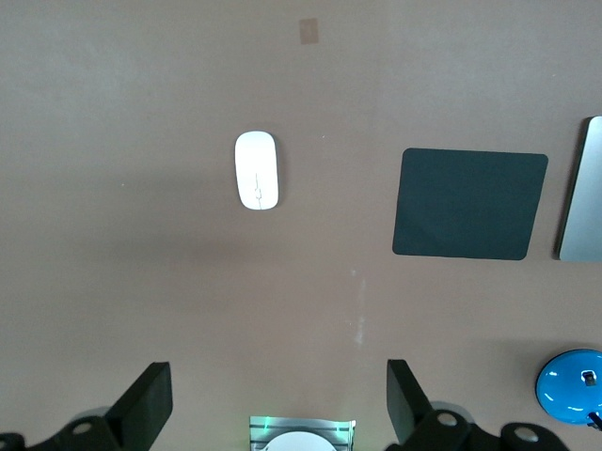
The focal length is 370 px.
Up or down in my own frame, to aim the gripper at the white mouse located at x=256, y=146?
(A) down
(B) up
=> B
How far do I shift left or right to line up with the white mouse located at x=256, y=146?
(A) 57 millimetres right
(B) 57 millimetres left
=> B
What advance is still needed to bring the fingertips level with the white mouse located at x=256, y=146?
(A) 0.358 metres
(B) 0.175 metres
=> A
